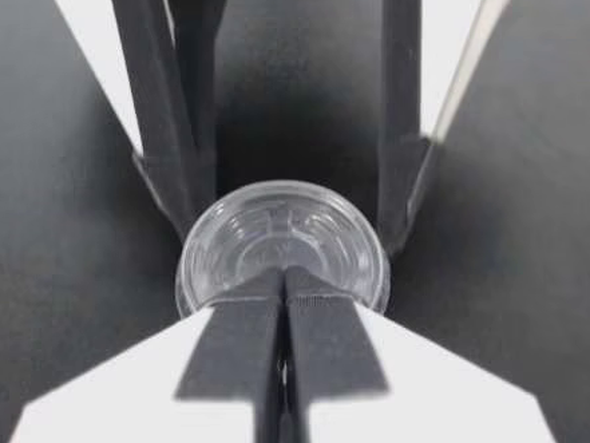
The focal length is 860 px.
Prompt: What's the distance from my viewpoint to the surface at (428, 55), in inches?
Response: 6.1 inches

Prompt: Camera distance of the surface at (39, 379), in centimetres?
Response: 19.8 centimetres

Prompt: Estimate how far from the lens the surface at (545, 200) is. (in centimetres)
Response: 22.4 centimetres

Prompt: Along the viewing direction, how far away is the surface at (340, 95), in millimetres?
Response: 244 millimetres

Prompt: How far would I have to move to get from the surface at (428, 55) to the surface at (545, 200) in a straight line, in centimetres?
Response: 8.4 centimetres

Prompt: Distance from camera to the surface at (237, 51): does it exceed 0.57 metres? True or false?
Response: false

